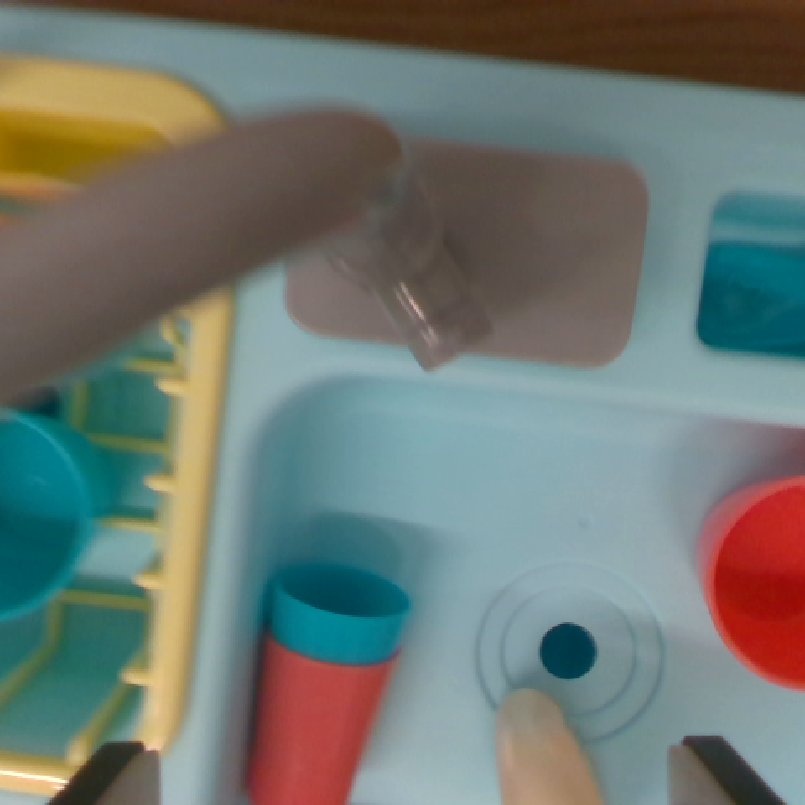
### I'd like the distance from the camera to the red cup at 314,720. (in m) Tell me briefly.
The red cup at 314,720 sits about 0.293 m away.

